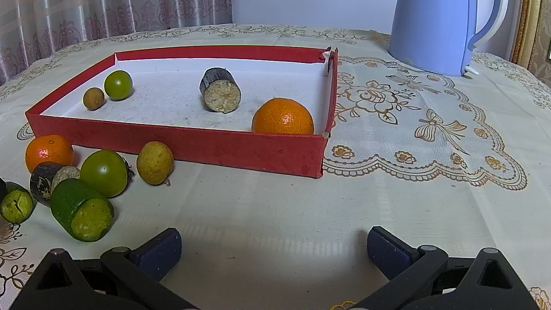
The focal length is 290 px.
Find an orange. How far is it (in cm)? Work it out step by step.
Pixel: (282, 115)
Edge pixels: (254, 115), (311, 116)
Apparent size = sqrt((311 - 254)^2 + (116 - 115)^2) = 57 px
Real size ≈ 3.9 cm
Distance from the camera = focal length * real size / apparent size = 290 * 3.9 / 57 = 19.8 cm
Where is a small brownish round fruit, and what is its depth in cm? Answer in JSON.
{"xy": [95, 96], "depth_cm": 27.4}
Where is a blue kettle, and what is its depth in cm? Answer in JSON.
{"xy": [434, 36], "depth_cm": 37.5}
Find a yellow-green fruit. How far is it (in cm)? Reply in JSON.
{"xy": [154, 161], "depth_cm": 18.1}
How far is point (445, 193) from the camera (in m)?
0.185
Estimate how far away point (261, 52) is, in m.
0.336
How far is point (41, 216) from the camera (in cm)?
15.9
